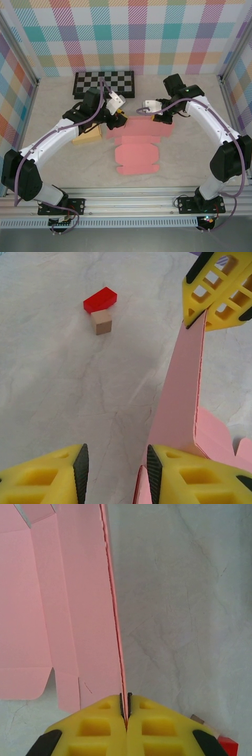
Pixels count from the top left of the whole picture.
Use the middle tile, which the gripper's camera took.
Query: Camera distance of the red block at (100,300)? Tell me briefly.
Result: The red block at (100,300) sits 40.4 centimeters from the camera.
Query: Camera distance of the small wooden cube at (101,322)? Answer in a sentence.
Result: The small wooden cube at (101,322) sits 37.0 centimeters from the camera.
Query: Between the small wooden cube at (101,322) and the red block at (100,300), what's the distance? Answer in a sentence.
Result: The distance separating the small wooden cube at (101,322) and the red block at (100,300) is roughly 6.3 centimeters.
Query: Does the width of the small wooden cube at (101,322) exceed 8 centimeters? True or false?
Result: false
